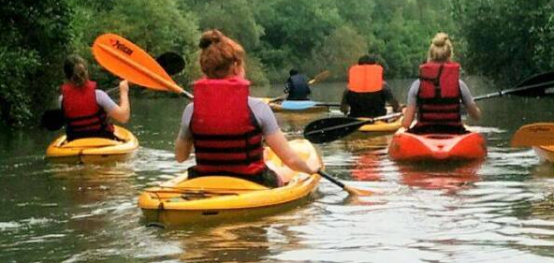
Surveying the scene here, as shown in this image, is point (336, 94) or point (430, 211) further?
point (336, 94)

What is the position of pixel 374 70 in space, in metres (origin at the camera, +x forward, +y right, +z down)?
(13.95, 1.37, -0.85)

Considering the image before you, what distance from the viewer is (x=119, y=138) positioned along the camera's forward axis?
11022 mm

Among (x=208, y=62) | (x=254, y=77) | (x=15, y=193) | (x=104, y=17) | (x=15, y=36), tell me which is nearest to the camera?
(x=208, y=62)

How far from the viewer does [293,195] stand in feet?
22.9

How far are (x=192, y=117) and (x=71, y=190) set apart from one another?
8.23 feet

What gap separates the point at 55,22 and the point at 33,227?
39.7 feet

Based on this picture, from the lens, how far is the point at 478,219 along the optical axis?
258 inches

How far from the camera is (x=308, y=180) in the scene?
7446 mm

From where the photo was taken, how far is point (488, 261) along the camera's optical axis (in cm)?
518

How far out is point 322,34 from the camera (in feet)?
237

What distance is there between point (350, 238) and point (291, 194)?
3.40ft

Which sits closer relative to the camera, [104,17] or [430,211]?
[430,211]

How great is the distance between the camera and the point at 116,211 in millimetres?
7198

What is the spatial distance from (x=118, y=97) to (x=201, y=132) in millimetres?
23293

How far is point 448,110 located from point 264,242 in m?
4.30

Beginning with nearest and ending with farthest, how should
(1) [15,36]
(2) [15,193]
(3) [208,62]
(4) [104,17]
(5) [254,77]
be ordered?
(3) [208,62] → (2) [15,193] → (1) [15,36] → (4) [104,17] → (5) [254,77]

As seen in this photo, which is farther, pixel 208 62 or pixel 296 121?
pixel 296 121

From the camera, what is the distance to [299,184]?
7.18 m

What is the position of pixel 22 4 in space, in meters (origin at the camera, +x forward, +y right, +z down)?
(17.00, -4.34, -2.18)

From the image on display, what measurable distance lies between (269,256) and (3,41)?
1338 centimetres

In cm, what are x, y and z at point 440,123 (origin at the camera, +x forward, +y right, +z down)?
(976, 160, -8)

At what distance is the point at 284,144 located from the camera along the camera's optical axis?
257 inches
